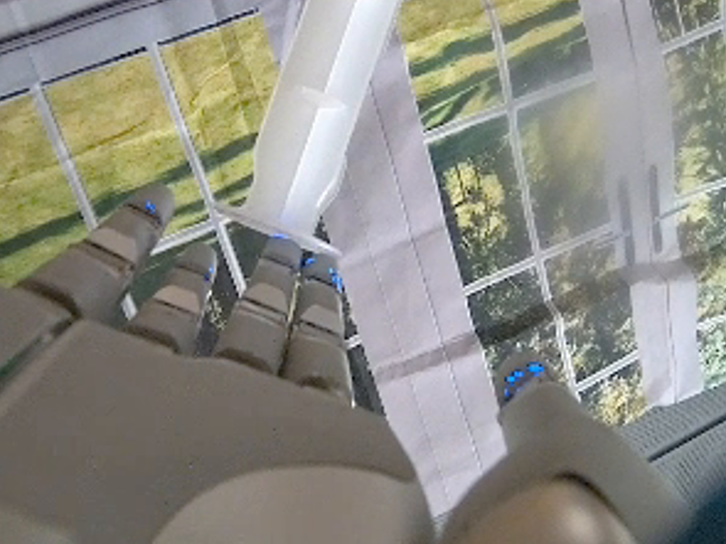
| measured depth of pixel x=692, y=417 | 174 centimeters |
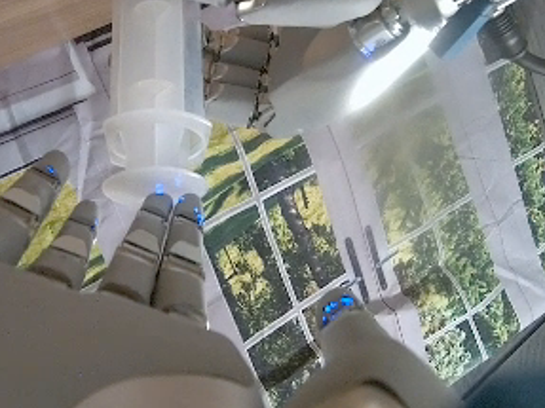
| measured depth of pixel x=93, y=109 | 59 centimeters |
